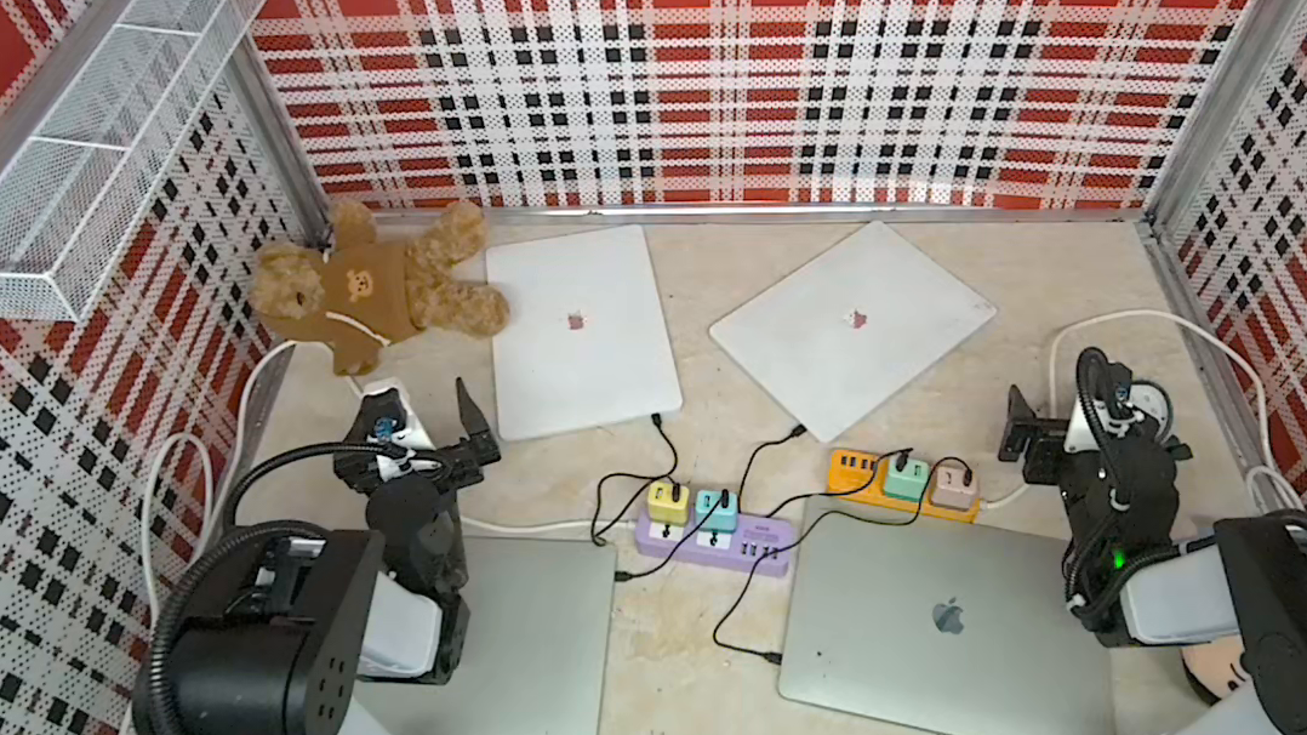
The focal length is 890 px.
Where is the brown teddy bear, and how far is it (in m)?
(358, 291), 1.047 m
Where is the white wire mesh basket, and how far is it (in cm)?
(43, 240), 69.5 cm
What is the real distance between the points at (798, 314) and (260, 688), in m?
0.776
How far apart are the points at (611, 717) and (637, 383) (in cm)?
36.4
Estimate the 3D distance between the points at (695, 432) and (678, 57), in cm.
45.6
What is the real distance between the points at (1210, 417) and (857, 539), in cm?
46.5
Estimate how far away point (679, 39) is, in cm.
108.2
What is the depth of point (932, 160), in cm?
124.5
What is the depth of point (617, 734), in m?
0.816
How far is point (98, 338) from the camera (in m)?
0.834
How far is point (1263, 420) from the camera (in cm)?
102.4
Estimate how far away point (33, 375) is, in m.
0.751
